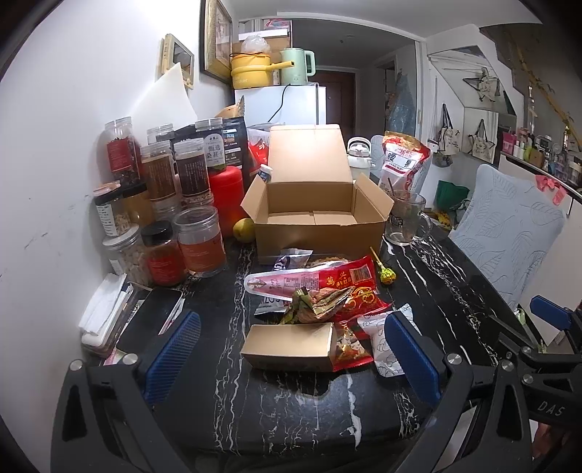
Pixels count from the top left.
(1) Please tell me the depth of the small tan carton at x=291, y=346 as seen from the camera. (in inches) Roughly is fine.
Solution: Approximately 9 in.
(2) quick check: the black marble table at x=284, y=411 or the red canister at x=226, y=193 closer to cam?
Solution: The black marble table.
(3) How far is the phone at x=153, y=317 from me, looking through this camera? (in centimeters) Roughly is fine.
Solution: Approximately 29 cm.
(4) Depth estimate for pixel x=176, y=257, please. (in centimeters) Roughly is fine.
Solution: Approximately 36 cm.
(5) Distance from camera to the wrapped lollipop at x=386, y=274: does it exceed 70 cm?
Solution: Nope.
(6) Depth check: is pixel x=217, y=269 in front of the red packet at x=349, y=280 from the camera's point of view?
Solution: Nope.
